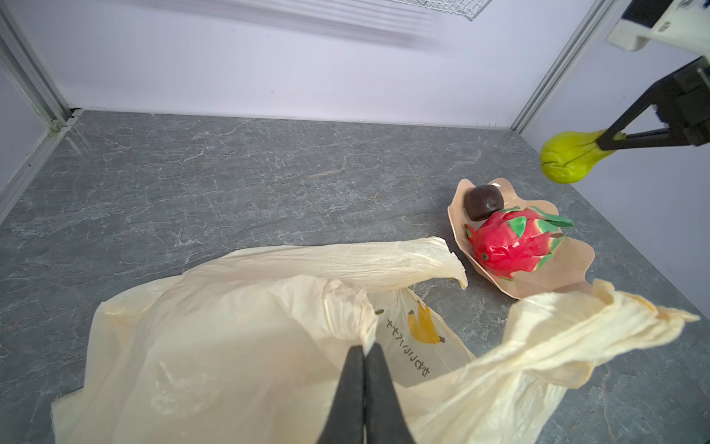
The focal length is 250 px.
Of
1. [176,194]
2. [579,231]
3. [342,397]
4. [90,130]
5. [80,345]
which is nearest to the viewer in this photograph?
[342,397]

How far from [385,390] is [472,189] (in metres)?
0.463

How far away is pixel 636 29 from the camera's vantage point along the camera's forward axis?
0.821 feet

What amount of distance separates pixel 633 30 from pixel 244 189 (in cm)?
53.2

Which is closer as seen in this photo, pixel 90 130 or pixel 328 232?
pixel 328 232

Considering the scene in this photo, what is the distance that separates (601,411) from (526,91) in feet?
2.521

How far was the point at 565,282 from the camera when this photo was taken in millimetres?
403

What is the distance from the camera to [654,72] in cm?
55.5

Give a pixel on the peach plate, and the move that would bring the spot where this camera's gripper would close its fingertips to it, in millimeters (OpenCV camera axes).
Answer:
[557, 273], offset (335, 34, 327)

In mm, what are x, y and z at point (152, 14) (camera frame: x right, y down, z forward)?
(-360, -333, 435)

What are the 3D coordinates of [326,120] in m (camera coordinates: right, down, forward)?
(-0.082, -0.235, 0.633)

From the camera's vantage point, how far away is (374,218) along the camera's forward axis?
45.8 centimetres

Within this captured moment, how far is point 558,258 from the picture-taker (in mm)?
438

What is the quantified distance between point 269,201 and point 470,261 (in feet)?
1.132

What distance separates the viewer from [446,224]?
0.486 m

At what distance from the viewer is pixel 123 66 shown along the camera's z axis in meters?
0.473

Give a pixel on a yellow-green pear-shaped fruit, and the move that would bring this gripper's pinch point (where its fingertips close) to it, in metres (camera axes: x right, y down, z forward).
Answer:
[568,157], offset (0.282, -0.128, 0.240)

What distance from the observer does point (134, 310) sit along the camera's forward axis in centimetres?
25.9

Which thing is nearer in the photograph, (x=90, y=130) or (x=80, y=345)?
(x=80, y=345)
